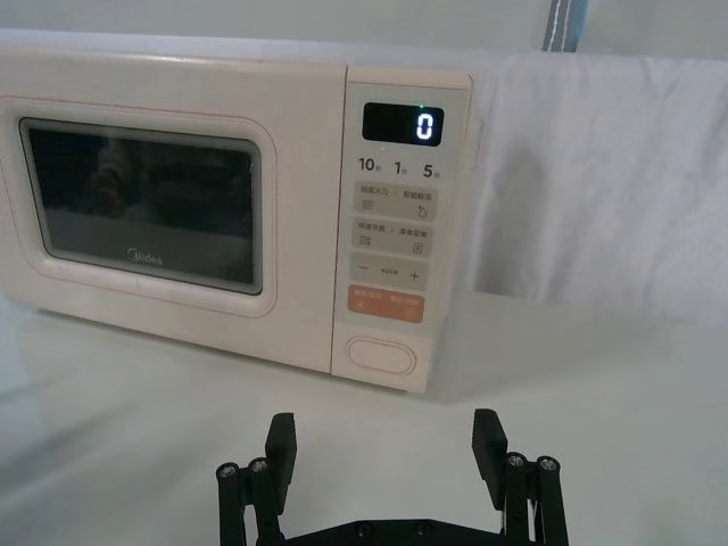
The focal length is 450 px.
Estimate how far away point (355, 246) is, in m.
0.329
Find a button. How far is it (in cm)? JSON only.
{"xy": [390, 357], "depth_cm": 35.5}
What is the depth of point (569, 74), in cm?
56.2
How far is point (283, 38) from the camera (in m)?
0.743
